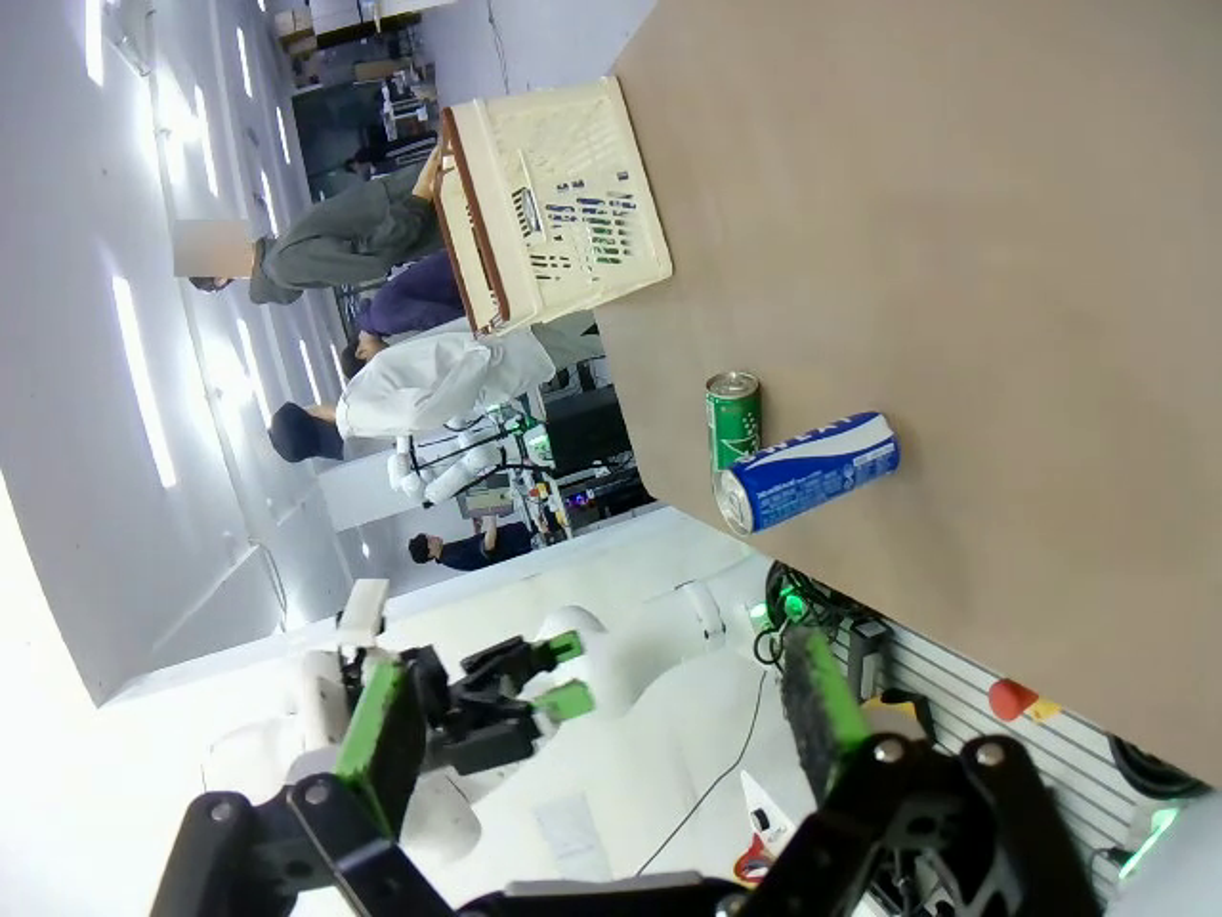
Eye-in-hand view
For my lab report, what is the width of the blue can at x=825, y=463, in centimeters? About 5.0 centimeters.
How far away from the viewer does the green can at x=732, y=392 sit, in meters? Roughly 0.664 meters.
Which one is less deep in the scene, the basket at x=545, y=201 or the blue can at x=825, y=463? That would be the blue can.
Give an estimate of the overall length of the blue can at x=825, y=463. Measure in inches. My estimate is 5.5 inches.
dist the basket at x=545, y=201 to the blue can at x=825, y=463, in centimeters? My estimate is 44.0 centimeters.
